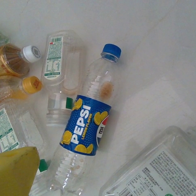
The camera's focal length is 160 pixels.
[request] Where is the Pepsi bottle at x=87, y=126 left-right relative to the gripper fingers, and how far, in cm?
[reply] Left 4 cm.
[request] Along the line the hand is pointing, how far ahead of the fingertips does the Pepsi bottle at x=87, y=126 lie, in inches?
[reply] 4 in.
